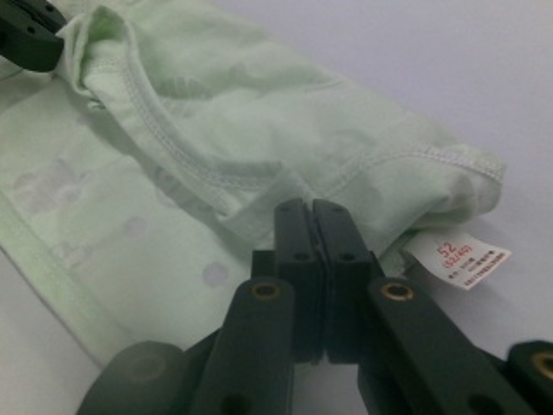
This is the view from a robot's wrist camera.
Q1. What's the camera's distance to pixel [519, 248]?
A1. Approx. 13.0 cm

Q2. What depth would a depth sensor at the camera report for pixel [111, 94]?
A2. Approx. 13.8 cm

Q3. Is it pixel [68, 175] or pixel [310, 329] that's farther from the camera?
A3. Pixel [68, 175]

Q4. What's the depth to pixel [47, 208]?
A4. Approx. 13.1 cm

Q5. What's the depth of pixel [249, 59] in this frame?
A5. Approx. 14.4 cm

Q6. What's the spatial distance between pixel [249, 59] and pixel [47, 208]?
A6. Approx. 9.2 cm

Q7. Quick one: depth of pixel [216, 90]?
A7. Approx. 14.6 cm

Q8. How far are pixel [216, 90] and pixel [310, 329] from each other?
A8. Approx. 10.2 cm

